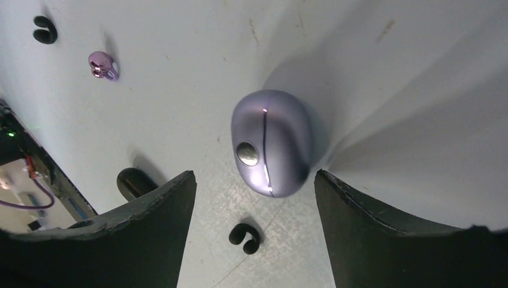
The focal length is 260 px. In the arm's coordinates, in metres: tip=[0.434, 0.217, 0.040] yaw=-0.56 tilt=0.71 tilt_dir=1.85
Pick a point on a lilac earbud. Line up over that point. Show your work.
Lilac earbud: pixel (101, 61)
Spot straight below the gripper: (255, 174)
Offset right in the picture ≈ -0.168 m
Offset up in the picture ≈ 0.051 m
Picture right, in the arm's axes = (cos(yaw), sin(yaw)) = (cos(-0.56), sin(-0.56)) = (0.847, -0.531)
Picture up, in the arm's axes = (-sin(yaw), cos(yaw)) = (0.531, 0.847)
Move = offset right * picture right + offset up * picture up = -0.168 * (0.847, -0.531) + 0.051 * (0.531, 0.847) = (-0.115, 0.132) m
Target = tip + move = (0.434, 0.217) + (-0.115, 0.132) = (0.319, 0.349) m
Length of the move = sqrt((-0.115)^2 + 0.132^2) = 0.175 m
Lined up to begin with (within 0.02 m)? 0.175 >= 0.02, so no
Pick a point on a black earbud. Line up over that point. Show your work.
Black earbud: pixel (242, 228)
Spot straight below the gripper: (255, 174)
Offset right in the picture ≈ -0.029 m
Offset up in the picture ≈ -0.072 m
Picture right, in the arm's axes = (cos(yaw), sin(yaw)) = (cos(-0.56), sin(-0.56)) = (0.847, -0.531)
Picture up, in the arm's axes = (-sin(yaw), cos(yaw)) = (0.531, 0.847)
Move = offset right * picture right + offset up * picture up = -0.029 * (0.847, -0.531) + (-0.072) * (0.531, 0.847) = (-0.063, -0.046) m
Target = tip + move = (0.434, 0.217) + (-0.063, -0.046) = (0.371, 0.171) m
Length of the move = sqrt((-0.063)^2 + (-0.046)^2) = 0.078 m
Lined up to begin with (within 0.02 m)? 0.078 >= 0.02, so no
